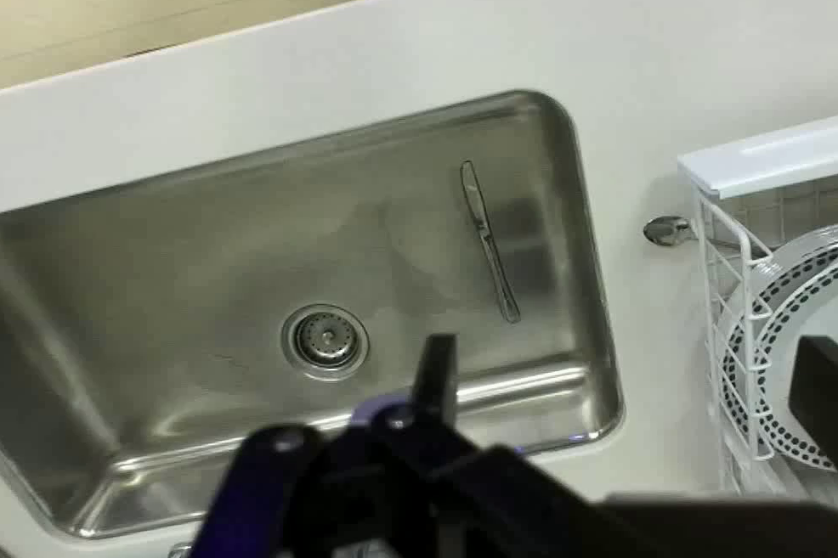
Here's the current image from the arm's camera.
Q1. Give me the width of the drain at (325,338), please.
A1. 4.4 inches

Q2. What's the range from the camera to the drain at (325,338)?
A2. 33.1 inches

